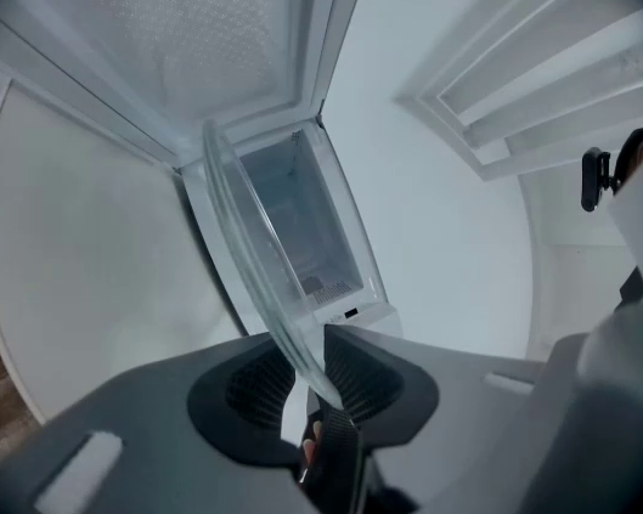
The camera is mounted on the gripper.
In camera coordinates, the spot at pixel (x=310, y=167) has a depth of 290 mm.
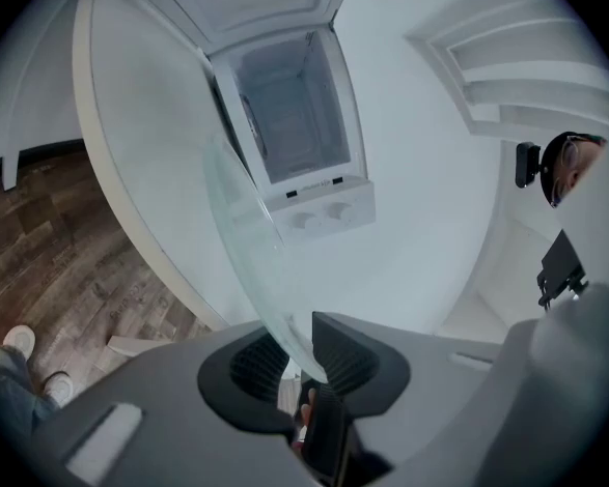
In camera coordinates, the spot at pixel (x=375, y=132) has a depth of 277 mm.
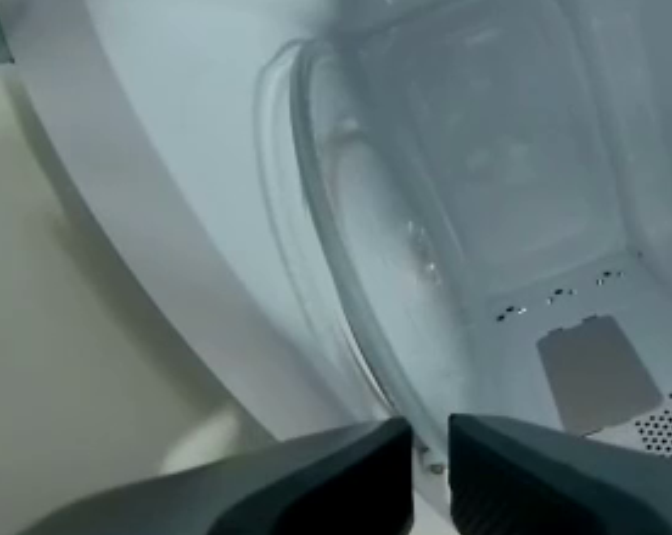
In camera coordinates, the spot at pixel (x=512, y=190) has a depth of 282 mm.
